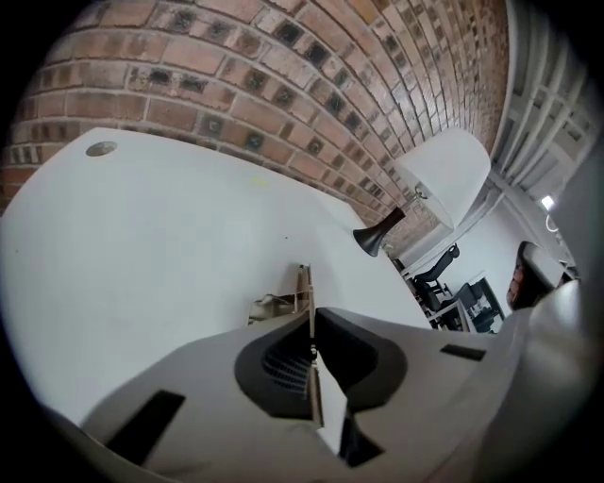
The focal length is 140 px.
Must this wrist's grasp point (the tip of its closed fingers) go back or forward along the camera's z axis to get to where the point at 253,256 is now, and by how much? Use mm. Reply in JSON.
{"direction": "forward", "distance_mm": 53}

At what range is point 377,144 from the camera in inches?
16.10

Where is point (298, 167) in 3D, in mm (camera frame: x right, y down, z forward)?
(-28, -205, 385)

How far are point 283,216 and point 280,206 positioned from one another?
0.03 m

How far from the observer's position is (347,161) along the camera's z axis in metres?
0.43

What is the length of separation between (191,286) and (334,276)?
191mm

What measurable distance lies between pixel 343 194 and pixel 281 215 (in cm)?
38.9

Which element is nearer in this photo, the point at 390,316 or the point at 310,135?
the point at 390,316

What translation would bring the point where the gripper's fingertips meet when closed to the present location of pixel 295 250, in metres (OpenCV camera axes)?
(-0.027, -0.035, 0.103)

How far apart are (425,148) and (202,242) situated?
39.7 cm

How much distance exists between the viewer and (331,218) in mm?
367

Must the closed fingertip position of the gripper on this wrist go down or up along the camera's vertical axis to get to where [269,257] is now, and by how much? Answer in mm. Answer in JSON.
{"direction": "up", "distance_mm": 29}

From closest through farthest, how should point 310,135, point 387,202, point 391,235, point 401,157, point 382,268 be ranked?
point 401,157, point 310,135, point 382,268, point 387,202, point 391,235

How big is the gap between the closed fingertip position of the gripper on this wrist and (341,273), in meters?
0.14

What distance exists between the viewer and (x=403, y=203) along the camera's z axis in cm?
84.2

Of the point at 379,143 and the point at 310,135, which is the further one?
the point at 379,143

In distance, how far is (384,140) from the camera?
0.40 m

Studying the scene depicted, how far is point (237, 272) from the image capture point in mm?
139

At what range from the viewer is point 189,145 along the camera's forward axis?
0.21 meters

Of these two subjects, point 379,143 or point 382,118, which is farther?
point 379,143

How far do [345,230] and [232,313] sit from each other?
321 millimetres

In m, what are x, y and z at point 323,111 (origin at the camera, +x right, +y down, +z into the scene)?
(0.036, -0.306, 0.276)

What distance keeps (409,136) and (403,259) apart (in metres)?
2.98

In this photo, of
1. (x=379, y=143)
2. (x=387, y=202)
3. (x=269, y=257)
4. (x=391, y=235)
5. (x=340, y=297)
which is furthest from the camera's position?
(x=391, y=235)

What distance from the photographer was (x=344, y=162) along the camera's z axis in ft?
1.41

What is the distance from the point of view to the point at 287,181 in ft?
1.17

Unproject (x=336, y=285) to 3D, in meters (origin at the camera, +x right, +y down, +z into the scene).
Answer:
(0.044, 0.074, 0.213)
